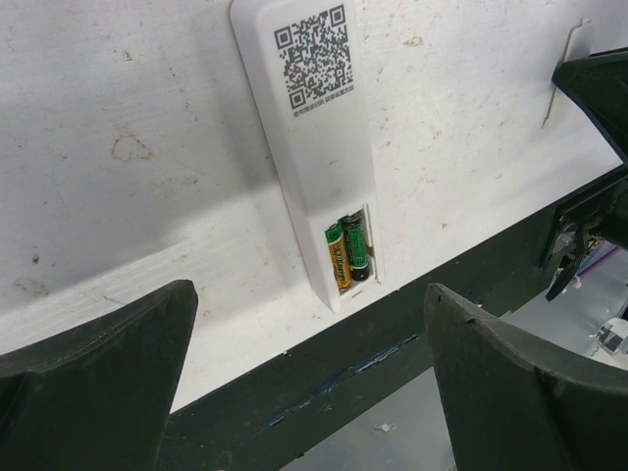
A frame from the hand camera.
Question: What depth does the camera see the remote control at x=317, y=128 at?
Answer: 150 millimetres

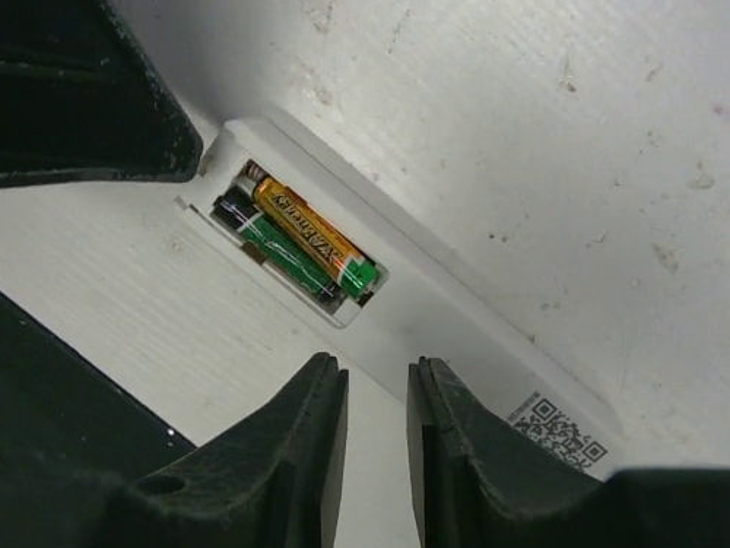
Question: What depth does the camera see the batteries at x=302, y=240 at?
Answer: 177 millimetres

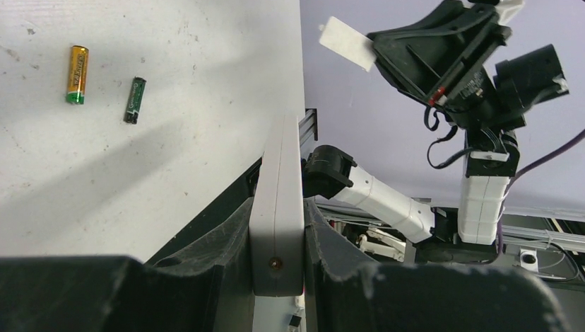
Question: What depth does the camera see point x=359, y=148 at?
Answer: 847 millimetres

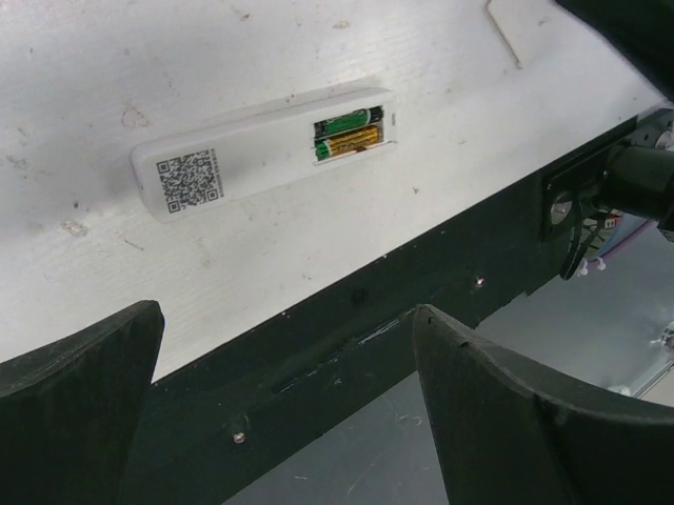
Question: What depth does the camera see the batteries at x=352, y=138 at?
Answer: 259 millimetres

